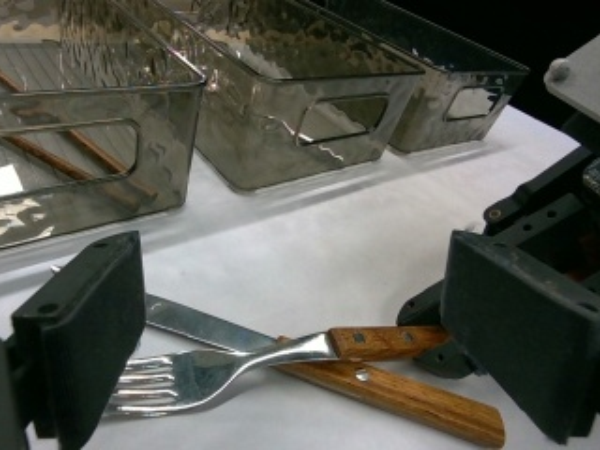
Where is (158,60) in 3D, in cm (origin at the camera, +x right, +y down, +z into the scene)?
(-8.0, -9.2, 22.1)

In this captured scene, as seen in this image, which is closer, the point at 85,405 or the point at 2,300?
the point at 85,405

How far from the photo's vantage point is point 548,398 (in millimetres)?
73

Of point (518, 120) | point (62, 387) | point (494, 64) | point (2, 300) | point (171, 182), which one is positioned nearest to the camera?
point (62, 387)

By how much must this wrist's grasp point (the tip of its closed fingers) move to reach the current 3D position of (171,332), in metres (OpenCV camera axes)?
(-0.054, 0.039, 0.054)

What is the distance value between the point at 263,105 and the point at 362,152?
0.12 m

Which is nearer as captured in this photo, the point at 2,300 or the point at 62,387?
the point at 62,387

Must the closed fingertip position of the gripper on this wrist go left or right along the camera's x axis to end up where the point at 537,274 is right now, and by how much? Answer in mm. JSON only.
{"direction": "right", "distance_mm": 44}

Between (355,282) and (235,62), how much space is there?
0.450 ft

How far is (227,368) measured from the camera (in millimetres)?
159

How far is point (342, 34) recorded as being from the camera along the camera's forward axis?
0.36 meters

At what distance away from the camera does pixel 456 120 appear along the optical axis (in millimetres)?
384

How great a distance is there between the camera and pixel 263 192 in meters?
0.27

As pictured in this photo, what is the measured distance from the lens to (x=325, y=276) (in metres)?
0.22

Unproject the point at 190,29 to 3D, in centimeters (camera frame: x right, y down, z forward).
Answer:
(-6.8, -12.2, 24.5)

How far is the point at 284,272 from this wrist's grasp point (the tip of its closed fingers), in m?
0.10

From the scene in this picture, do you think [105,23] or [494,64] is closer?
[105,23]

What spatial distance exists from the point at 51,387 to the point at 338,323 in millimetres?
152

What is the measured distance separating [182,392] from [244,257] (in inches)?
3.22

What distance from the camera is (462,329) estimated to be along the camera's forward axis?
9.4cm

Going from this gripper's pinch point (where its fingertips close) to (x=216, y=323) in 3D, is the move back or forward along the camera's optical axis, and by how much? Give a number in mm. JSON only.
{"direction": "forward", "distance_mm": 62}

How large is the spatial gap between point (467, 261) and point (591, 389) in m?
0.03

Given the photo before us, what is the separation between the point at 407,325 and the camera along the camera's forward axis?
19.2cm

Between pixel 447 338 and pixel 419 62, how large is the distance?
0.22 meters

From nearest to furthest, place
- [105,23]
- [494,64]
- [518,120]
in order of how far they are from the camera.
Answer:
1. [105,23]
2. [494,64]
3. [518,120]

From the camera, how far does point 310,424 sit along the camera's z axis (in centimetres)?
15.6

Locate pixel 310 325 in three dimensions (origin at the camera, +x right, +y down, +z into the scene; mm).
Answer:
(4, 47, 193)
